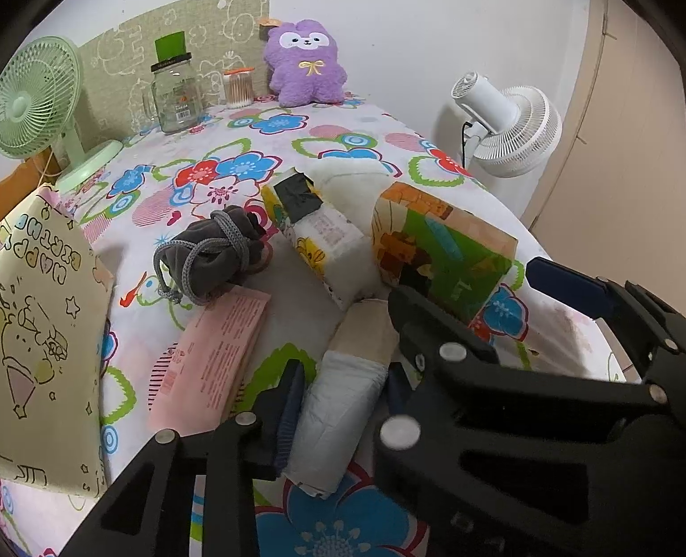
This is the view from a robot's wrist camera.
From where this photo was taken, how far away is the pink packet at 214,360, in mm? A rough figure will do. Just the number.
115

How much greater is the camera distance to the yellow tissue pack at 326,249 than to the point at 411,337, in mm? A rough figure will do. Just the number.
29

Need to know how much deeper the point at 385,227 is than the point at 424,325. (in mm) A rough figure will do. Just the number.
44

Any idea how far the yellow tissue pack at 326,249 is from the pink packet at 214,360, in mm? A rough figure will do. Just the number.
74

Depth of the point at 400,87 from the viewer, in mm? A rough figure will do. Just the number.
549

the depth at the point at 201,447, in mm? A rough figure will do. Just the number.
63

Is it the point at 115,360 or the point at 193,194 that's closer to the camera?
point at 115,360

